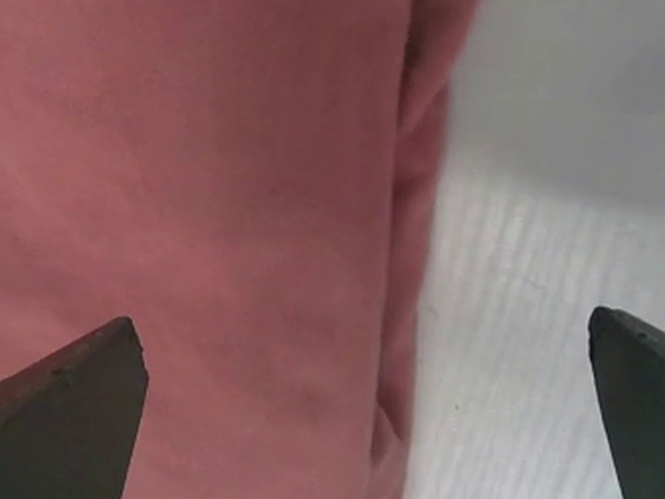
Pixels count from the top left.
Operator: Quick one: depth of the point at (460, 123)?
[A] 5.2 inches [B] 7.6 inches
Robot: B
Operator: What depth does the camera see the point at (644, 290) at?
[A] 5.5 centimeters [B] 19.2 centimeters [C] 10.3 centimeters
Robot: B
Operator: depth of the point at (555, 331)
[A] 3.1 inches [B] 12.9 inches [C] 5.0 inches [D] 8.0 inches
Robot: D
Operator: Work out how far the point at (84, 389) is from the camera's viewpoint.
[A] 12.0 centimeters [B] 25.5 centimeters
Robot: A
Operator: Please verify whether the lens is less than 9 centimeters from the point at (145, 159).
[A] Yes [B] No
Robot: B
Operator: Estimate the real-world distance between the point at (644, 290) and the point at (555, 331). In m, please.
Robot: 0.026 meters
